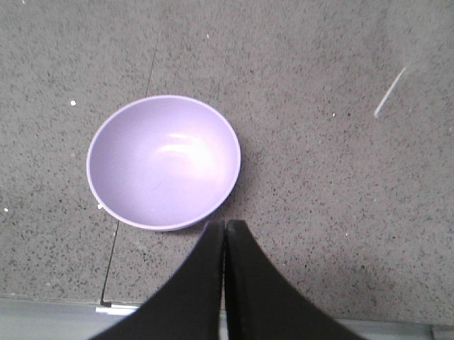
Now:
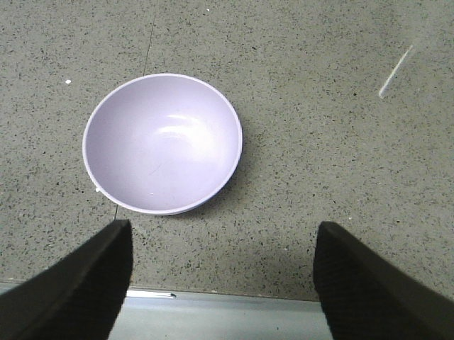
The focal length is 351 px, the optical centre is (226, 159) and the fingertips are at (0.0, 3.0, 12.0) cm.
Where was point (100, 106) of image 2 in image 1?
[103, 126]
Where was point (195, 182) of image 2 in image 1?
[195, 198]
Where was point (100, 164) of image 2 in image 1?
[103, 182]
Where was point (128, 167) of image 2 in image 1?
[130, 184]
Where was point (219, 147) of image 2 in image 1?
[218, 165]
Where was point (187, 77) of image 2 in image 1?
[187, 99]
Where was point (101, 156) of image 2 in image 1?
[104, 173]
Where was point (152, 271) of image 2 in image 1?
[152, 287]
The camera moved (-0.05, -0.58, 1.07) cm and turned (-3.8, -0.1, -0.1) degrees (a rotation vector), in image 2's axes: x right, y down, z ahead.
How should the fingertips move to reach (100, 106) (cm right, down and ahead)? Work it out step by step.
In image 1: (103, 126)
Lens distortion: small
Corrected for the turn = (103, 126) rotated by (3.8, 0.1, 0.1) degrees = (103, 102)
Shift in y = 102 - 106 = -4 px, too small to triangulate
Depth ≈ 31.3 cm
Right of the camera = (x - centre x) × depth / focal length = (100 - 226) × 31.3 / 351 = -11.2 cm
Down from the camera = (y - centre y) × depth / focal length = (106 - 159) × 31.3 / 351 = -4.7 cm
From the fingertips = (right, down, depth) - fingertips = (-11.2, -4.7, 31.3) - (0.0, 3.0, 12.0) = (-11.2, -7.7, 19.3) cm
Between the fingers? no
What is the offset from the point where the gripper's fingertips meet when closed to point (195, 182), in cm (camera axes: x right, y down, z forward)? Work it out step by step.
In image 1: (195, 198)
Lens distortion: small
Corrected for the turn = (195, 198) rotated by (3.8, 0.1, 0.1) degrees = (196, 175)
Shift in y = 175 - 182 = -7 px, too small to triangulate
Depth ≈ 32.7 cm
Right of the camera = (x - centre x) × depth / focal length = (195 - 226) × 32.7 / 351 = -2.9 cm
Down from the camera = (y - centre y) × depth / focal length = (182 - 159) × 32.7 / 351 = 2.1 cm
From the fingertips = (right, down, depth) - fingertips = (-2.9, 2.1, 32.7) - (0.0, 3.0, 12.0) = (-2.9, -0.9, 20.7) cm
Between the fingers? no
